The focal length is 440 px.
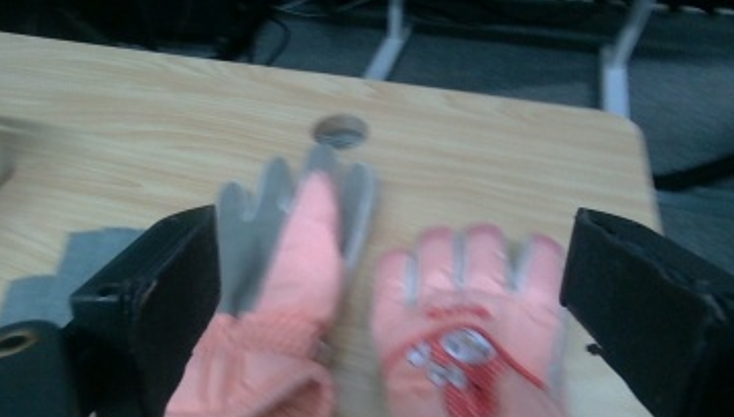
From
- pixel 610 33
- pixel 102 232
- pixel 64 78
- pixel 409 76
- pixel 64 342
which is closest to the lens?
pixel 64 342

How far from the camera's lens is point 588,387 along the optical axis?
24.6 centimetres

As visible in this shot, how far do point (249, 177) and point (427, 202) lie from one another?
0.145 meters

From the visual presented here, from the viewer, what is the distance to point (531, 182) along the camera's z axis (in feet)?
1.144

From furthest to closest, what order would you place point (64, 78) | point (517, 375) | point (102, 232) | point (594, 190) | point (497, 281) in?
point (64, 78), point (594, 190), point (102, 232), point (497, 281), point (517, 375)

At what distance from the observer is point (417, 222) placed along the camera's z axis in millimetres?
324

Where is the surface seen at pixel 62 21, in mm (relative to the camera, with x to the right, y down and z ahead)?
(-979, -602, 1368)

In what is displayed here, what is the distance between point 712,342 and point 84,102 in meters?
0.512

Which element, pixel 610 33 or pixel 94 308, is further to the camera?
pixel 610 33

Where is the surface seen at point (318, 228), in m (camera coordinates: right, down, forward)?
(-0.028, 0.012, 0.254)

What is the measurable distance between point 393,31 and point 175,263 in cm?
168.1

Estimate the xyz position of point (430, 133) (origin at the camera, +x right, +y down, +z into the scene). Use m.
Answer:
(0.055, -0.066, 0.391)

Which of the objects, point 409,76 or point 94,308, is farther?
point 409,76

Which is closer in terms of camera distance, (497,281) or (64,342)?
(64,342)

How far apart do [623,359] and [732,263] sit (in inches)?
46.70

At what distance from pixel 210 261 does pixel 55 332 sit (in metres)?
0.031

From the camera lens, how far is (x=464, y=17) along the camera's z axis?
1771mm

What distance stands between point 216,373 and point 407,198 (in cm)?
19.1

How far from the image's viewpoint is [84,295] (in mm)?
60

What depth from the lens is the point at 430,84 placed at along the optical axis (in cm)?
146.7

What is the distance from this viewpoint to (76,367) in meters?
0.059

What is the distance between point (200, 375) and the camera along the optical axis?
0.204 meters

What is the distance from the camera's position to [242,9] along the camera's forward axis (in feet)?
5.549
